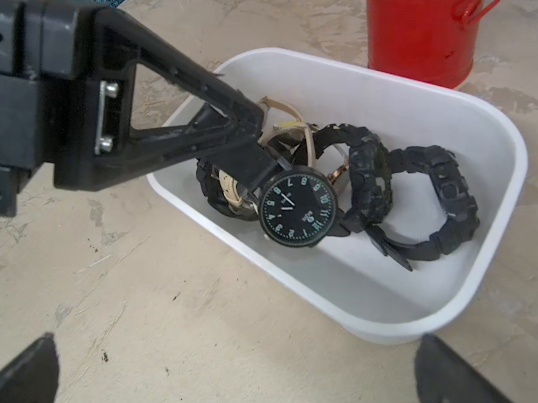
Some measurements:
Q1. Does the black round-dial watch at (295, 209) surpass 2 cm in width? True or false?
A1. True

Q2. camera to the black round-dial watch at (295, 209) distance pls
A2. Approx. 20.2 cm

